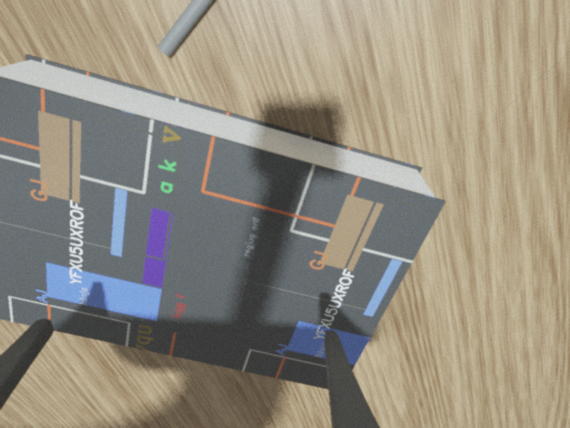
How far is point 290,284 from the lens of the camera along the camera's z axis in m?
0.168

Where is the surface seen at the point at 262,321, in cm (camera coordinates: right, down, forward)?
(-1.0, 4.9, 17.9)

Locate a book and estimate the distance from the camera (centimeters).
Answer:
(195,226), 15.5 centimeters

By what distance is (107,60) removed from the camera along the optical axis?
0.156 meters

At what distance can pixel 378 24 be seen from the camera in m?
0.147

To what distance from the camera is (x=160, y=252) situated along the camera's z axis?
162mm

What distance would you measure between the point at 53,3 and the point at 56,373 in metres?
0.220

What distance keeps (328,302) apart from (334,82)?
0.307ft

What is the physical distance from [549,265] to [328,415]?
167 mm

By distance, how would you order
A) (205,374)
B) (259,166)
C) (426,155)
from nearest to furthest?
(259,166), (426,155), (205,374)

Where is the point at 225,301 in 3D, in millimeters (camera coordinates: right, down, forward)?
(-26, 39, 174)

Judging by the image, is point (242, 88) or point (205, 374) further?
point (205, 374)

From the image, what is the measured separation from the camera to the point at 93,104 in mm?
132

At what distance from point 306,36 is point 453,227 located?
0.370 ft

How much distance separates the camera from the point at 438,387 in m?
0.248

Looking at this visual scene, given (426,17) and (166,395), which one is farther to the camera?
(166,395)

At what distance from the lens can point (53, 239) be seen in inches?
6.31

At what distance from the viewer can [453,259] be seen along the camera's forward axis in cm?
19.9
